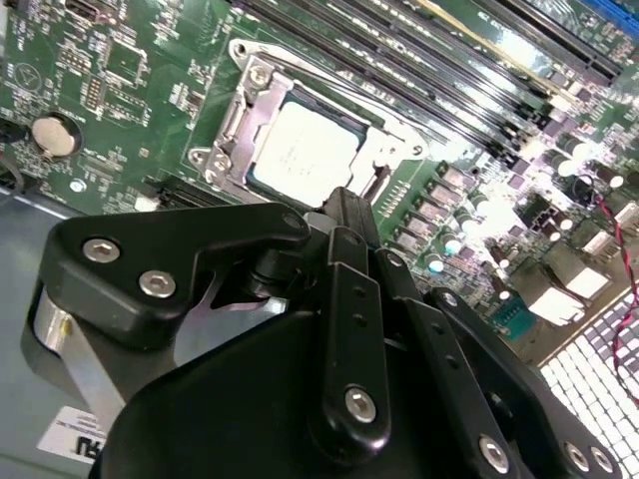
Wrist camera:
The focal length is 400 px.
What's the camera depth reading for the cpu at [298, 152]? Reply in plain English.
The cpu at [298, 152] sits about 18.8 cm away.
Do you think the surface at [48, 68] or the surface at [241, 366] is closer to the camera? Reply in plain English.
The surface at [241, 366] is the nearer one.
distance from camera to the surface at [499, 330]? Reply in plain English.
Around 24.5 cm.
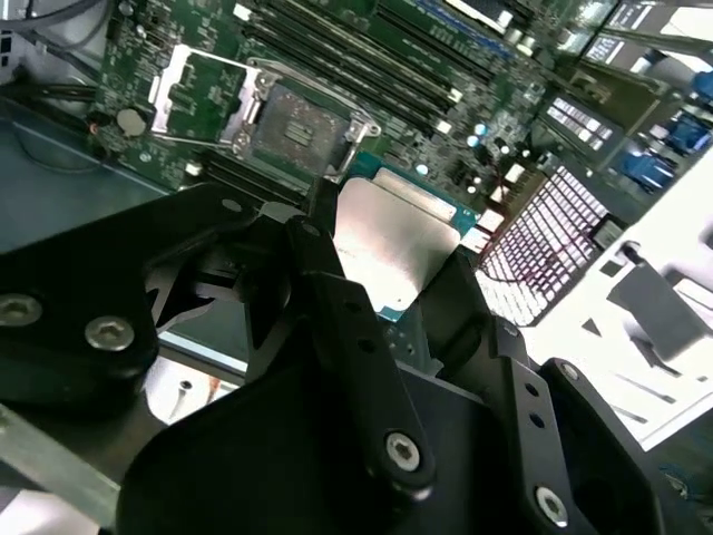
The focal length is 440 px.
What's the camera depth reading for the surface at [692, 270]? Reply in plain English.
The surface at [692, 270] sits about 38.6 cm away.
Do you think the cpu at [392, 239] or the surface at [164, 35] is closer to the camera? Reply in plain English.
The cpu at [392, 239] is the nearer one.
distance from camera to the surface at [234, 465]? Reply in plain English.
Around 5.8 cm.
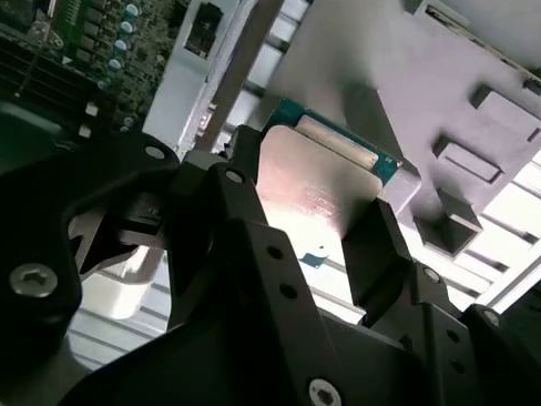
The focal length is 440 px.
What's the camera depth reading for the cpu at [319, 181]? Reply in plain English.
The cpu at [319, 181] sits about 14.4 cm away.
Do you think the surface at [329, 159] or the surface at [267, 28] is closer to the camera? Reply in plain English.
The surface at [329, 159] is the nearer one.
distance from camera to the surface at [490, 200]? Reply in plain English.
Around 38.3 cm.
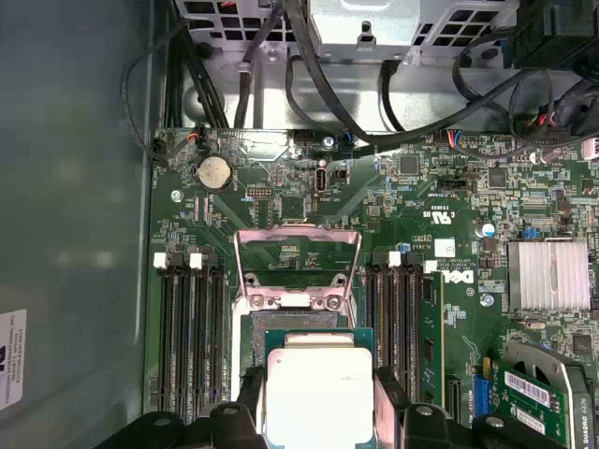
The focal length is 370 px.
What's the camera depth reading for the surface at [36, 364]? Reply in plain English.
The surface at [36, 364] sits about 31.9 cm away.
Do you think the surface at [170, 198] or the surface at [392, 381] is closer to the camera? Reply in plain English.
The surface at [392, 381] is the nearer one.
distance from camera to the surface at [62, 370]? Reply in plain English.
Around 32.6 cm.
